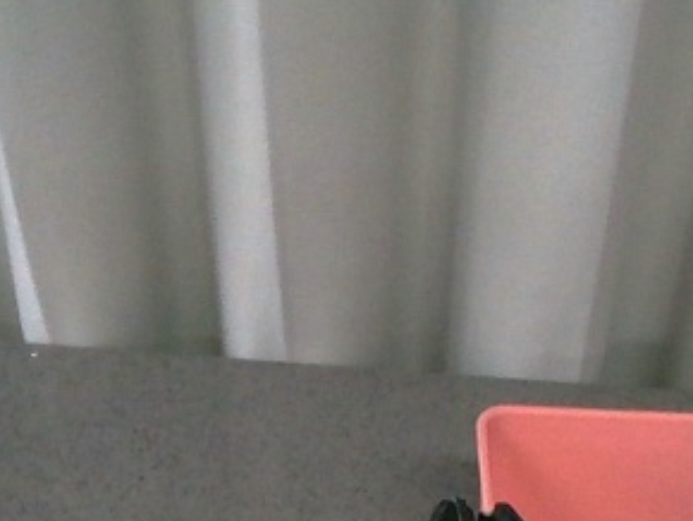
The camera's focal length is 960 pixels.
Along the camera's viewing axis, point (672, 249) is 596 millimetres out.
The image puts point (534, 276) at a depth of 574 millimetres.
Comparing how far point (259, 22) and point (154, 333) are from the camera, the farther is point (154, 333).
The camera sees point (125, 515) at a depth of 496 millimetres.
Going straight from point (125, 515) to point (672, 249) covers 366 millimetres.
